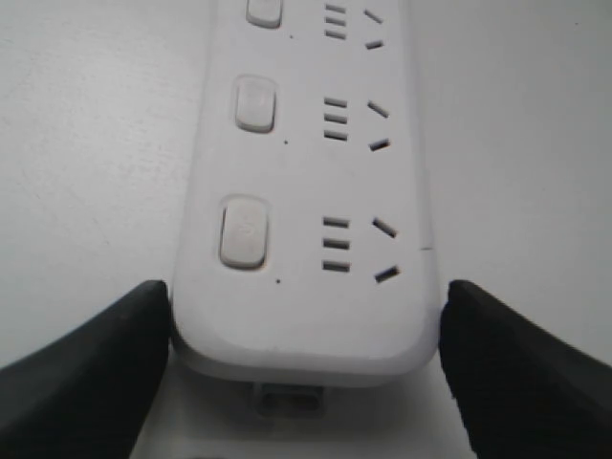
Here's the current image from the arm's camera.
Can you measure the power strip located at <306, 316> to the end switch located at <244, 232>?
27 millimeters
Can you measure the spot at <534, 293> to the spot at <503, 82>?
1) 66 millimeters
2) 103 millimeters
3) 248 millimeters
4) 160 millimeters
2
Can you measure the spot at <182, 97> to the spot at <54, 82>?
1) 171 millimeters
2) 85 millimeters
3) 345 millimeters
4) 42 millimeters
4
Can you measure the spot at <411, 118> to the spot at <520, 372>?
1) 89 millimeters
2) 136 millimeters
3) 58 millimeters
1
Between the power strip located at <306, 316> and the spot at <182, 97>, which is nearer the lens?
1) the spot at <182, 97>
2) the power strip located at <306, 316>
2
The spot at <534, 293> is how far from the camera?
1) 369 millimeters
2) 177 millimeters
2
